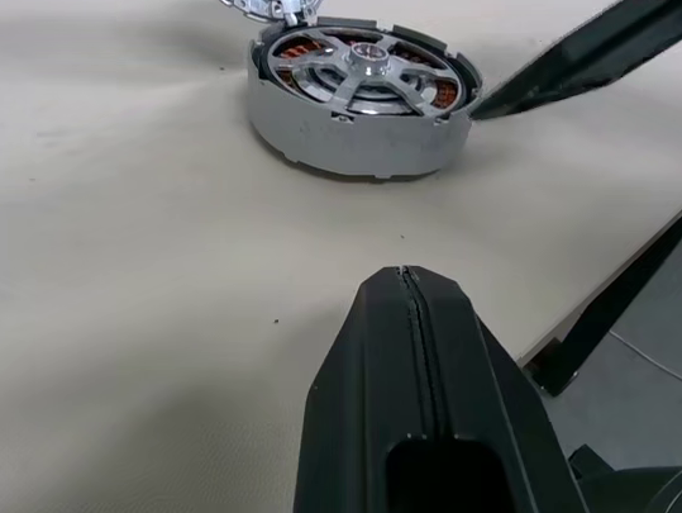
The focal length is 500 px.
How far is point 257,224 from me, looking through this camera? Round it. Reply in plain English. It's roughly 0.16 m from the lens.
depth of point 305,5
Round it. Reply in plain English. Around 0.22 m.
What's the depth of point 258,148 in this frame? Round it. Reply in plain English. Depth: 0.19 m.
